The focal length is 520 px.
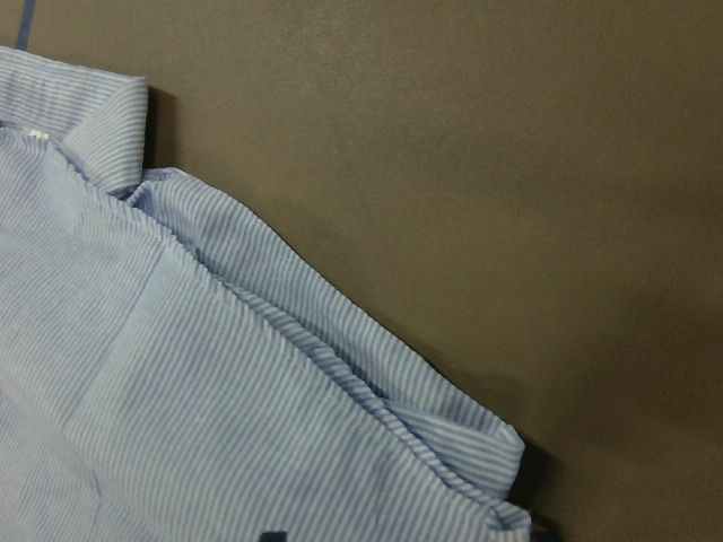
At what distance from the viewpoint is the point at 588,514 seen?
135mm

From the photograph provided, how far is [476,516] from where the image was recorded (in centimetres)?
12.9

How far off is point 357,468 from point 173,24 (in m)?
0.183

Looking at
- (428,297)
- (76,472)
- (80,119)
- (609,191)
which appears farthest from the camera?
(80,119)

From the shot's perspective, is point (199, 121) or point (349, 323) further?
point (199, 121)

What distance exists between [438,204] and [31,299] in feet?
0.509

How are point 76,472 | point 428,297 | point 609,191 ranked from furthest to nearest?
point 76,472
point 428,297
point 609,191

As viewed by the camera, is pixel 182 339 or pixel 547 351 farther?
pixel 182 339

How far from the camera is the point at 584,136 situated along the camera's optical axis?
0.447 feet

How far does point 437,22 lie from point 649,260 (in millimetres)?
92

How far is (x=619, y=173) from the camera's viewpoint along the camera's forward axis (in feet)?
0.433

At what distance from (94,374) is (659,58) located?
187 mm

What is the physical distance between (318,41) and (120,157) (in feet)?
0.275

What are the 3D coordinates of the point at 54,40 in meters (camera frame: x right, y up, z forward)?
(-0.146, 0.109, 0.246)

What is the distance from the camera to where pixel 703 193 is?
0.124 m

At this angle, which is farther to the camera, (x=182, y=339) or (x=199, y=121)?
(x=199, y=121)

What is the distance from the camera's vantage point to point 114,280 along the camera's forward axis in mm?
182

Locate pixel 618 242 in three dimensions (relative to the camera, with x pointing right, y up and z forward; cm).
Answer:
(6.5, 0.7, 13.2)

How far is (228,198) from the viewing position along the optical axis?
182 millimetres

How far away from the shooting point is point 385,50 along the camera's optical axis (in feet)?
0.545

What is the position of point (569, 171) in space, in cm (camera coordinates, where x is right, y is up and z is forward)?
(5.5, 2.6, 13.8)

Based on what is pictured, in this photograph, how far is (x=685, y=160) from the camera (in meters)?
0.125

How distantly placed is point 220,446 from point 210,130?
4.51 inches
